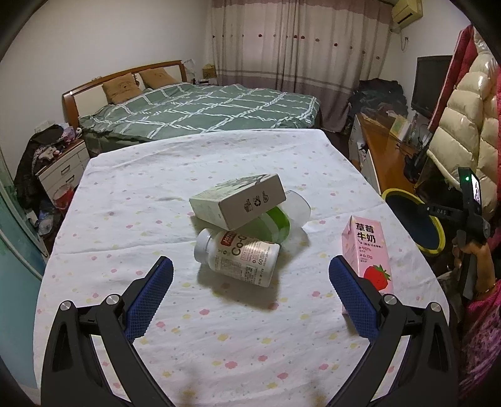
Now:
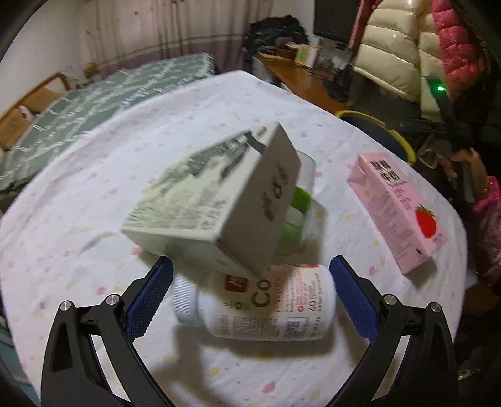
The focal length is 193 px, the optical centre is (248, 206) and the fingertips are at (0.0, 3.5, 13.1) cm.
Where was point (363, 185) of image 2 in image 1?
[347, 239]
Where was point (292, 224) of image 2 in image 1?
[264, 223]
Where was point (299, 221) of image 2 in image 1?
[271, 227]
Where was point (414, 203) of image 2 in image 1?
[374, 262]
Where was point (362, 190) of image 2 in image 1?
[345, 243]
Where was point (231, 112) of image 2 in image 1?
[292, 161]
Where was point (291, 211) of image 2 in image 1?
[265, 216]
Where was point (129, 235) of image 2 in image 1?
[191, 203]
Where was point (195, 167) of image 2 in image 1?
[236, 182]
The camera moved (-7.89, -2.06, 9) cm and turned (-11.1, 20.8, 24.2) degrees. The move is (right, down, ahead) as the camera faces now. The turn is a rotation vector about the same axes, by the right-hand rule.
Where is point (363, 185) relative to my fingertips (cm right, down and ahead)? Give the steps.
Same point in image 1: (347, 239)
Lens distortion: large, but it mostly cancels out here
Without the rotation = (347, 239) rotated by (11.1, -20.8, -24.2) degrees = (268, 175)
Parallax in x = 268 − 363 = -95 px
Pixels from centre = 268 − 248 = 20 px
Depth = (focal length × move right − pixels from centre × move ahead) ÷ parallax = (193 × (-7.89) − 20 × 9) ÷ (-95) = (-1522.77 − 180) ÷ (-95) = -1702.77 ÷ (-95) = 17.9 cm
Right of the camera ≈ 12.2 cm
Down from the camera ≈ -2.2 cm
From the fingertips = (right, down, depth) − fingertips = (12.2, -2.2, 17.9) − (0.0, 3.5, 13.1) = (12.2, -5.7, 4.8) cm
Is that point where the fingertips would close? no
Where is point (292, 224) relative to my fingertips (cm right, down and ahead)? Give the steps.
Same point in image 1: (264, 223)
Lens distortion: small
Without the rotation = (264, 223) rotated by (11.1, -20.8, -24.2) degrees = (192, 193)
Parallax in x = 192 − 292 = -100 px
Pixels from centre = 192 − 248 = -56 px
Depth = (focal length × move right − pixels from centre × move ahead) ÷ parallax = (193 × (-7.89) − (-56) × 9) ÷ (-100) = (-1522.77 − (-504)) ÷ (-100) = -1018.77 ÷ (-100) = 10.2 cm
Right of the camera = (x − centre x) × depth ÷ focal length = (292 − 248) × 10.2 ÷ 193 = 2.3 cm
Down from the camera = (y − centre y) × depth ÷ focal length = (224 − 206) × 10.2 ÷ 193 = 1.0 cm
From the fingertips = (right, down, depth) − fingertips = (2.3, 1.0, 10.2) − (0.0, 3.5, 13.1) = (2.3, -2.5, -2.9) cm
Is that point where the fingertips would close? no
